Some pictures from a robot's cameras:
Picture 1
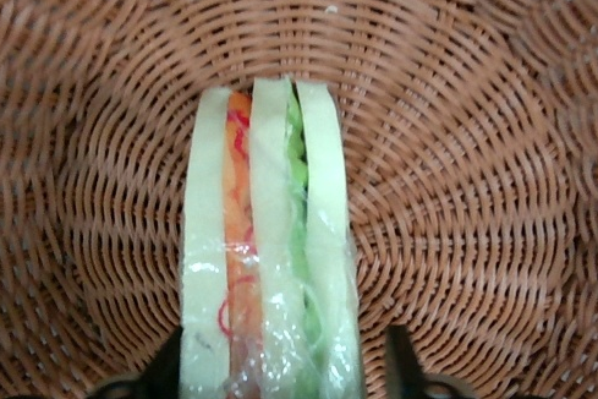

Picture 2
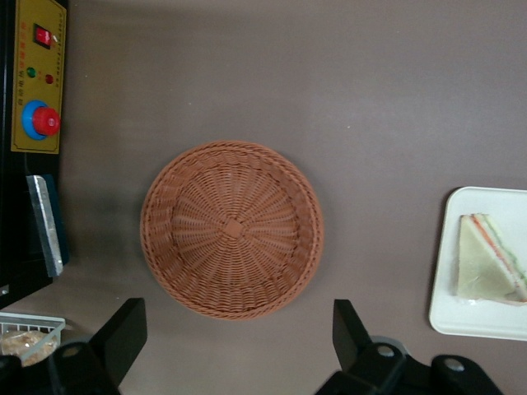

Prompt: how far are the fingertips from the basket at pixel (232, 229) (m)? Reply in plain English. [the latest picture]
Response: 0.386 metres.

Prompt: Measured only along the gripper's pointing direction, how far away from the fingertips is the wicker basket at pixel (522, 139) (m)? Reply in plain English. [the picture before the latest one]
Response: Something like 0.029 metres.

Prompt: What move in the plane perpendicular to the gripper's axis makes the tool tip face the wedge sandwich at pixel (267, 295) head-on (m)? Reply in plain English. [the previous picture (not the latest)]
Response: Needs 0.005 metres left and 0.029 metres up to point at the wedge sandwich at pixel (267, 295).

